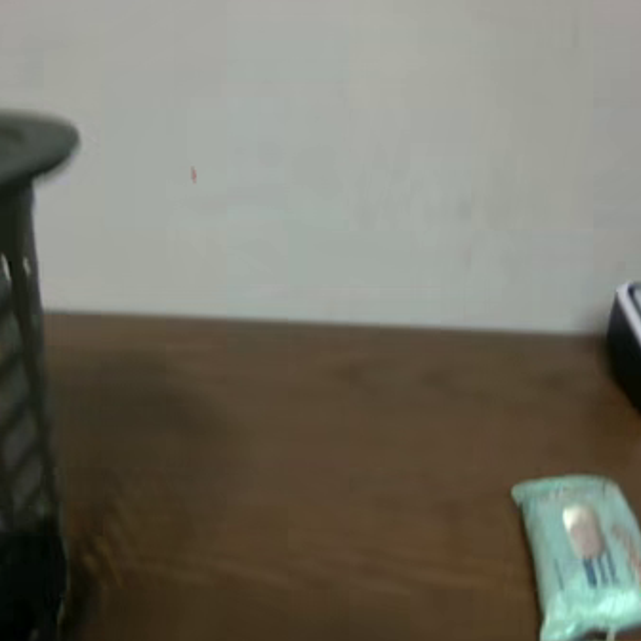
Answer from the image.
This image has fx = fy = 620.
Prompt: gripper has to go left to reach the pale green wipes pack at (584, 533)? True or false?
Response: False

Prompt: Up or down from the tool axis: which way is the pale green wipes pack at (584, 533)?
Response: down

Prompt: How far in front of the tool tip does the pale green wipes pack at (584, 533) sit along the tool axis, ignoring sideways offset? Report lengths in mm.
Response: 221

